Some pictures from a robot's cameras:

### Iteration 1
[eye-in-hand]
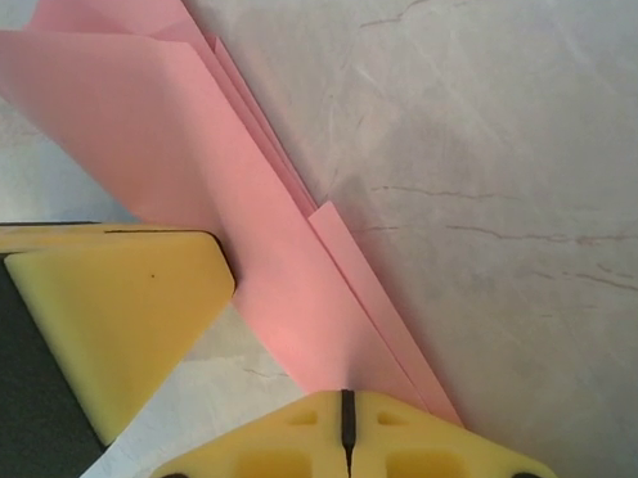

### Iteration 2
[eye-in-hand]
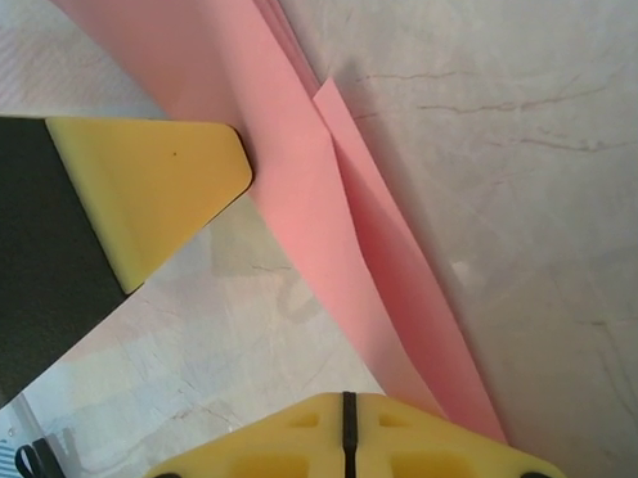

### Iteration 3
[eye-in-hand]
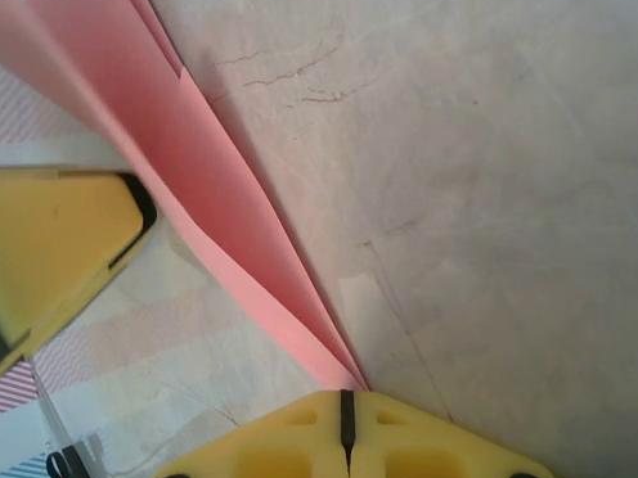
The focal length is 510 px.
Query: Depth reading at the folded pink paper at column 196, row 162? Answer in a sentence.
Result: From the lens, the folded pink paper at column 196, row 162 is about 11.6 cm away.
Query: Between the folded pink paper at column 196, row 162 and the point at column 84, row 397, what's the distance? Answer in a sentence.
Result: The point at column 84, row 397 lies at a distance from the folded pink paper at column 196, row 162 of about 33.4 cm.
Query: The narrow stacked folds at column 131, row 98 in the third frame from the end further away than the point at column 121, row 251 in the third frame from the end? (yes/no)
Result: Yes
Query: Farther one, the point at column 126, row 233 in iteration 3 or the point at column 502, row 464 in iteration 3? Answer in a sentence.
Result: From the camera's viewpoint, the farther of the point at column 126, row 233 in iteration 3 and the point at column 502, row 464 in iteration 3 is the point at column 126, row 233 in iteration 3.
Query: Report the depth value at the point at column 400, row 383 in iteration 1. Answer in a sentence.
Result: The estimated depth of the point at column 400, row 383 in iteration 1 from the camera is 8.8 cm.
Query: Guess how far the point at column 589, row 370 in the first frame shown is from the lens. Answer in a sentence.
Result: In camera coordinates, the point at column 589, row 370 in the first frame shown has a depth of 6.5 cm.
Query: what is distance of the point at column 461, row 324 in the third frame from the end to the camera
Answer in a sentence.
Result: Relative to the camera, the point at column 461, row 324 in the third frame from the end sits at a depth of 7.7 cm.
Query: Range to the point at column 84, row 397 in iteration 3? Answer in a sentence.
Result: The image puts the point at column 84, row 397 in iteration 3 at a depth of 38.4 cm.
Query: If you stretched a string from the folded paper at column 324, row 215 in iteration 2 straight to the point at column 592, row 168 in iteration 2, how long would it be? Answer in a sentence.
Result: The folded paper at column 324, row 215 in iteration 2 and the point at column 592, row 168 in iteration 2 are 5.2 cm apart.
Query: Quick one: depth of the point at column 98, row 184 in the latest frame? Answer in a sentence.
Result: The point at column 98, row 184 in the latest frame appears at a camera distance of 12.1 cm.
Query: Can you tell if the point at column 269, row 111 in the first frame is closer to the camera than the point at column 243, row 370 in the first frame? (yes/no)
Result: Yes
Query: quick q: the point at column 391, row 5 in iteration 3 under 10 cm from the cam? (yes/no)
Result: Yes
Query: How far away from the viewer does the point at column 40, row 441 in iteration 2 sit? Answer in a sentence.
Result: The distance between the lens and the point at column 40, row 441 in iteration 2 is 48.8 cm.
